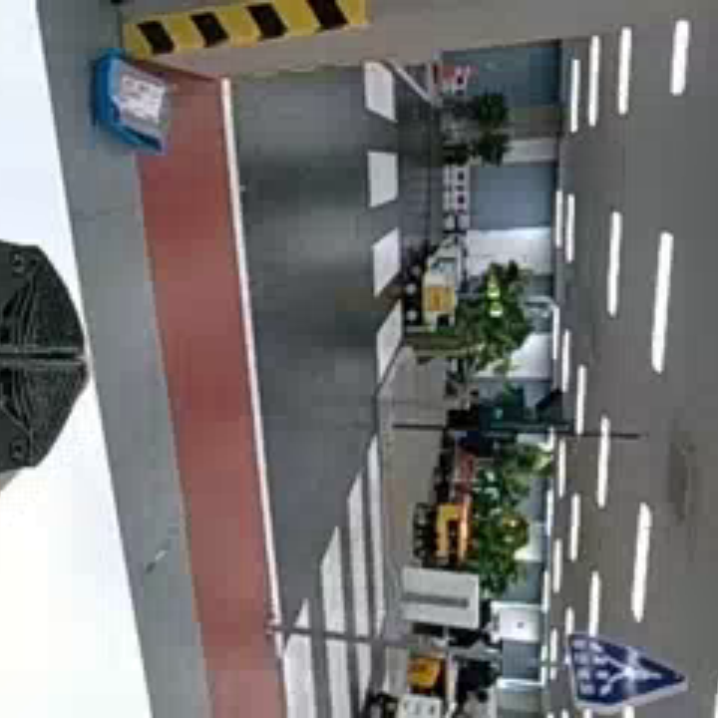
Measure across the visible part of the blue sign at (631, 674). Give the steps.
Physical span ~ 48.9 cm
Endpoints: (572, 674), (683, 674)
Apparent span = 683 - 572 = 111 px
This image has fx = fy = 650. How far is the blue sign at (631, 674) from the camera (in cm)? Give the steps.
Depth = focal length * physical span / apparent span = 650 * 48.9 / 111 = 286.4 cm
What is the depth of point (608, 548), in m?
8.128
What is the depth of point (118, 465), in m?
2.074
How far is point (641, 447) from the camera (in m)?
6.627
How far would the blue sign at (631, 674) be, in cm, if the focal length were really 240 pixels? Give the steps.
Depth = focal length * physical span / apparent span = 240 * 48.9 / 111 = 105.7 cm
